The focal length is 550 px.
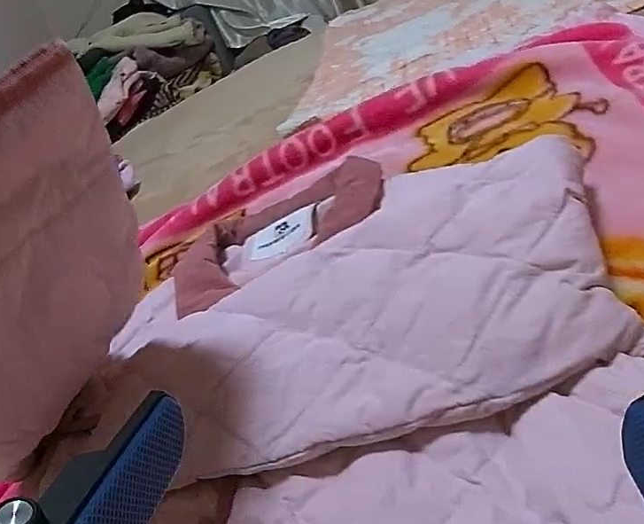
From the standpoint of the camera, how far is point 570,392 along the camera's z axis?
0.760 ft

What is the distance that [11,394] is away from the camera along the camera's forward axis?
26.2 centimetres

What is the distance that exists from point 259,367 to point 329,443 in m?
0.08

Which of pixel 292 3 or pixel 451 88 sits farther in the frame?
pixel 292 3

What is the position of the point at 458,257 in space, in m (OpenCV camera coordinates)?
(0.079, -0.003, 0.311)

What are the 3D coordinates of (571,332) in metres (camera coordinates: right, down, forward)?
(0.119, 0.035, 0.241)

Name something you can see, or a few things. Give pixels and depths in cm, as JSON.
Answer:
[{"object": "lifted sleeve", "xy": [19, 270], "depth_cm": 24.4}, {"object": "pale pink quilted jacket", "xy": [435, 519], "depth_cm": 22.2}]

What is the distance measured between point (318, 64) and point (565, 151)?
0.95m

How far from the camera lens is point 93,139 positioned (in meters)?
0.27

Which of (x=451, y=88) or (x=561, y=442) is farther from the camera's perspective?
(x=451, y=88)

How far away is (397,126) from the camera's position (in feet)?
2.08

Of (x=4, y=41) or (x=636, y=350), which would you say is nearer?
(x=636, y=350)

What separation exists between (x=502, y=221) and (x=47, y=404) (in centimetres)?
29.5

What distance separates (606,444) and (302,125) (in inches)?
27.69

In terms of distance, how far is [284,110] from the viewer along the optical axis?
3.389 ft

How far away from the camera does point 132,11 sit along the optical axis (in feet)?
8.19

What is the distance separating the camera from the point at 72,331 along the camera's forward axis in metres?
0.28

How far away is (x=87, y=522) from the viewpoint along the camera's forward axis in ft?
0.25
